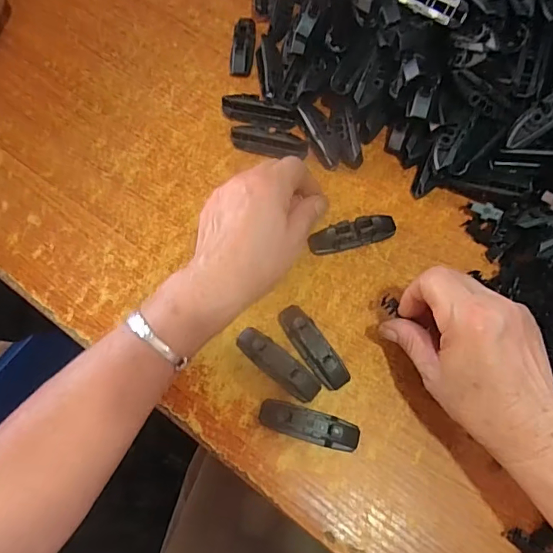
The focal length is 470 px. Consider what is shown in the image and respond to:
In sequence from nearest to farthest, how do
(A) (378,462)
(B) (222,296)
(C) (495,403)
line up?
(C) (495,403) < (B) (222,296) < (A) (378,462)

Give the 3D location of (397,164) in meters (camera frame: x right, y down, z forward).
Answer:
(0.111, -0.103, 0.432)

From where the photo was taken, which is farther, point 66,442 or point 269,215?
point 269,215

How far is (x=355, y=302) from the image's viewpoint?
38.5 cm

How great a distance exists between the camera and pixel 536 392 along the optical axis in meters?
0.268

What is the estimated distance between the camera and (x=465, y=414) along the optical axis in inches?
10.89

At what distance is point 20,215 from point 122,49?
0.684 ft

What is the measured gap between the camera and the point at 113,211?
41.9 cm

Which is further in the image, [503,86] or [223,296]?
[503,86]

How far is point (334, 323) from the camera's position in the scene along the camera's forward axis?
0.379 metres

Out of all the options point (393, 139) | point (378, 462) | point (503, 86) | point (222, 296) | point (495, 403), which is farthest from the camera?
point (393, 139)

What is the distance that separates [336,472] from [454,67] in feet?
1.101

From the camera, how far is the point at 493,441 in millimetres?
269

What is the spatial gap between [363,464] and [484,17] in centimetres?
35.9

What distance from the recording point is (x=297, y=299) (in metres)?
0.386

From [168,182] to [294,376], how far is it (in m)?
0.213

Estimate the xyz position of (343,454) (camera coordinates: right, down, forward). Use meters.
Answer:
(0.048, 0.129, 0.342)

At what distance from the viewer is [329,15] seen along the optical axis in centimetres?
46.5

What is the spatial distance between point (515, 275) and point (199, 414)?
0.888ft

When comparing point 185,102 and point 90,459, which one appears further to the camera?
point 185,102

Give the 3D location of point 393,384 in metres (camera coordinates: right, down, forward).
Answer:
(0.089, 0.082, 0.359)

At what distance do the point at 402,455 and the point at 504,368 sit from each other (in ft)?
0.375

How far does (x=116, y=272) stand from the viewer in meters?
0.398
